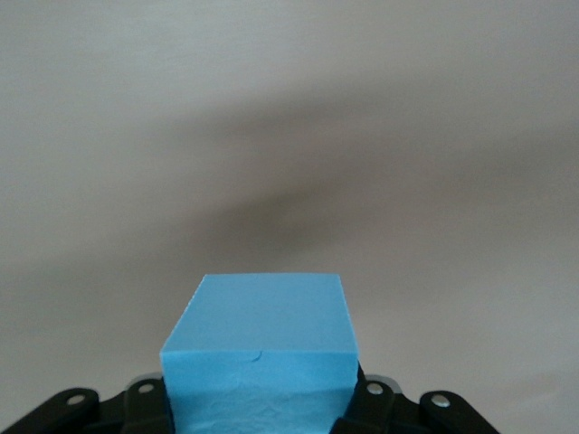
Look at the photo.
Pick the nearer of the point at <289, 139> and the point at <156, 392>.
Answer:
point at <156, 392>
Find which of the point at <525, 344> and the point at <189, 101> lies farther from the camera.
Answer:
point at <525, 344>
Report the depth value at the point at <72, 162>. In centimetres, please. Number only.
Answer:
29.5
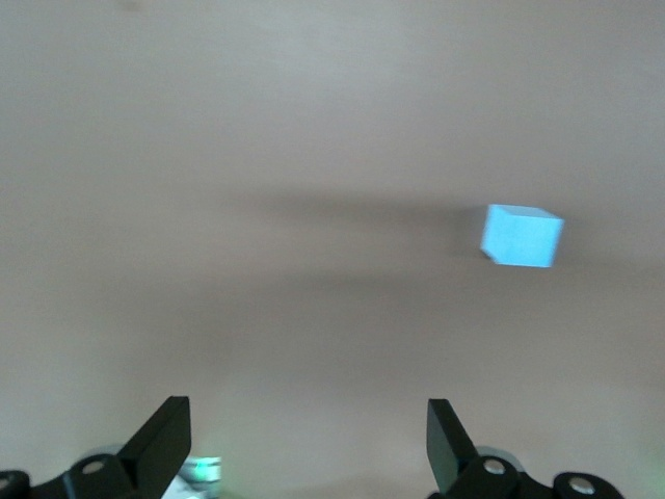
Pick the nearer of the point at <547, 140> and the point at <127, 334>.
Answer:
point at <547, 140>
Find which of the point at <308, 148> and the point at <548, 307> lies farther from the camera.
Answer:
point at <548, 307>
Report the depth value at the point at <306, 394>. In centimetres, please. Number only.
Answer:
61.9
